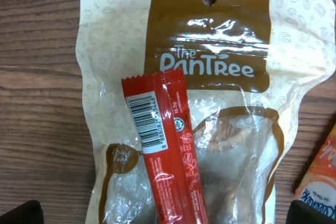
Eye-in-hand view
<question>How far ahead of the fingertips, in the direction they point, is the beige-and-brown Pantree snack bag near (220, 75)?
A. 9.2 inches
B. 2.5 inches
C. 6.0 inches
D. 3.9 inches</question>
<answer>B.</answer>
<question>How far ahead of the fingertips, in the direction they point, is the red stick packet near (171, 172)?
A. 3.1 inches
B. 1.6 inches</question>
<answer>B.</answer>
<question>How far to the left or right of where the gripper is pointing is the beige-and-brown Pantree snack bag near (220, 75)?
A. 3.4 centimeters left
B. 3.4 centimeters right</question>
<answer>B.</answer>
